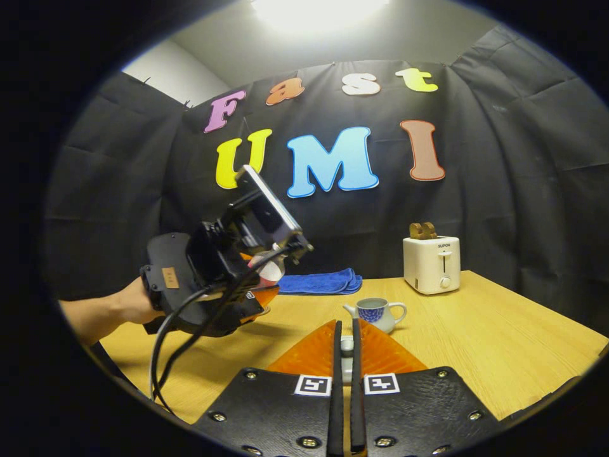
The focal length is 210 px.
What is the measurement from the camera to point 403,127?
673 millimetres

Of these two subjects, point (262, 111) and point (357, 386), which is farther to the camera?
point (262, 111)

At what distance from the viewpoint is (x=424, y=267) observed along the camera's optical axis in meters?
0.432

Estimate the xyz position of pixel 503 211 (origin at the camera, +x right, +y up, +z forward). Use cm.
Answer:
(69.5, 7.8, 45.9)

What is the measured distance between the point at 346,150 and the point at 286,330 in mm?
711

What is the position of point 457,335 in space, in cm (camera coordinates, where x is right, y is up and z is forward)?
(23.8, -20.1, 21.5)

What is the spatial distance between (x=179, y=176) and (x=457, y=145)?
53.72 inches

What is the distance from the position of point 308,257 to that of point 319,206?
0.728ft

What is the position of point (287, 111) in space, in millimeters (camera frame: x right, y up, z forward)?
(-113, 644, 843)

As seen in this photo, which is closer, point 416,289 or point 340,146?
point 416,289

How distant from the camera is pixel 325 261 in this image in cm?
75.4

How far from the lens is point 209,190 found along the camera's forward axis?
87.1 cm

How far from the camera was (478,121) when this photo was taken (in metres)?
0.504

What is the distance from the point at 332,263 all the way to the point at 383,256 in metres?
0.194

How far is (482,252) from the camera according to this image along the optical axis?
0.530 meters

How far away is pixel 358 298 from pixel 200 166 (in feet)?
3.231

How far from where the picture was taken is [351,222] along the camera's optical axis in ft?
2.342

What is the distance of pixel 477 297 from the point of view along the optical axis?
327 millimetres

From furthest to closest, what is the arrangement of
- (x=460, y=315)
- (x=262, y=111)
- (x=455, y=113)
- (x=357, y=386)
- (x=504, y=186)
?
(x=262, y=111) > (x=455, y=113) > (x=504, y=186) > (x=460, y=315) > (x=357, y=386)

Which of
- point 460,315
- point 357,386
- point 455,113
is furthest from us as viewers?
point 455,113

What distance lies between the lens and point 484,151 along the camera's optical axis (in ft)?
1.661

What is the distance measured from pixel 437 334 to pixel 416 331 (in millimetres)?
41

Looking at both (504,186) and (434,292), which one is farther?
(504,186)
